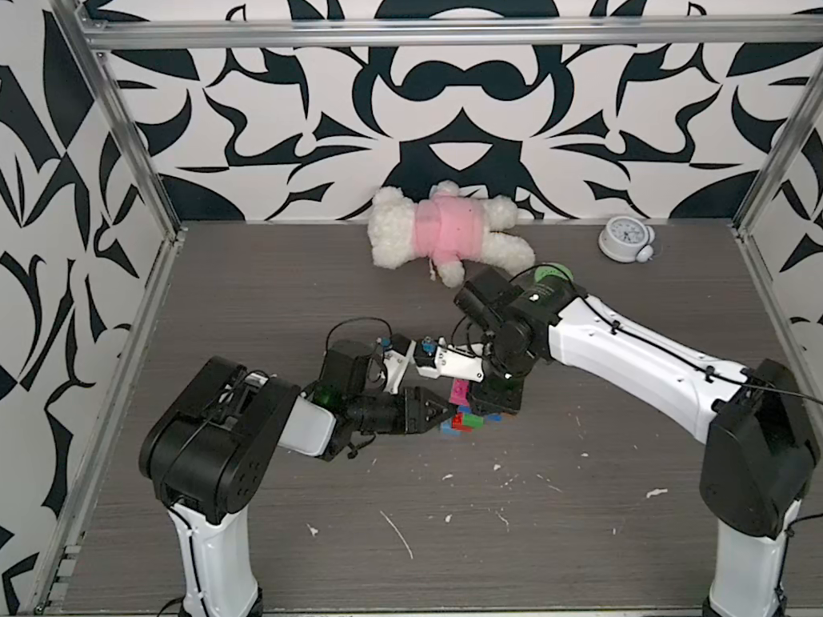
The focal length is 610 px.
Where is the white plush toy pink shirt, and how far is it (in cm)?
(446, 227), 109.8 cm
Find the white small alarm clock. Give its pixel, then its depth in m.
(627, 238), 1.160 m
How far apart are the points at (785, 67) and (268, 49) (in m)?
0.860
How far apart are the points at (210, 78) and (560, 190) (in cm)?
67.8
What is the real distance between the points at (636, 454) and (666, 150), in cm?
57.4
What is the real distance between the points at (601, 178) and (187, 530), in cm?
96.8
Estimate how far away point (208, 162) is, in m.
1.169
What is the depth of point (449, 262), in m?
1.116
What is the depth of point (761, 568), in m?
0.572
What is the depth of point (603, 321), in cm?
59.6
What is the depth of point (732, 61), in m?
1.016
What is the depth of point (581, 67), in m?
1.018
